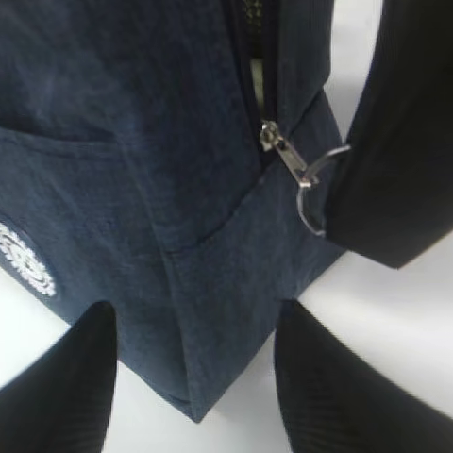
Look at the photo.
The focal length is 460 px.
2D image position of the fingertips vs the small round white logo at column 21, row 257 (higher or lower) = lower
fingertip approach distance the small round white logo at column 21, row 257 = 7.7 centimetres
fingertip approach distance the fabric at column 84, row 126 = 1.7 centimetres
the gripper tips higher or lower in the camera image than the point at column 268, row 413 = higher
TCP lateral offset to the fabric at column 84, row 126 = left 2.9 centimetres
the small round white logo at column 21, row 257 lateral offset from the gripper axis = left 7.4 centimetres
